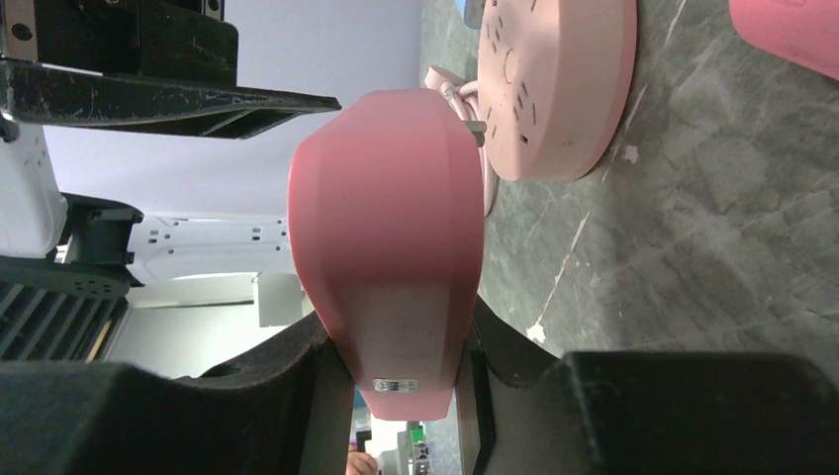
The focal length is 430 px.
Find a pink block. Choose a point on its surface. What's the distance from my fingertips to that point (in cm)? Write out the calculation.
Where the fingertips would meet: pixel (410, 289), depth ≈ 14.9 cm
Pink block: pixel (386, 187), depth ≈ 7.1 cm
Ahead = object depth − fingertip depth = 7.1 − 14.9 = -7.8 cm
Right of the fingertips ≈ -0.1 cm
Down from the fingertips ≈ -2.7 cm
Distance = √(ahead² + right² + down²) = √((-7.8)² + (-0.1)² + (-2.7)²) = 8.3 cm
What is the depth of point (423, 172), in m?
0.07
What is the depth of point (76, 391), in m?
0.03
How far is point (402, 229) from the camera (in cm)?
7.1
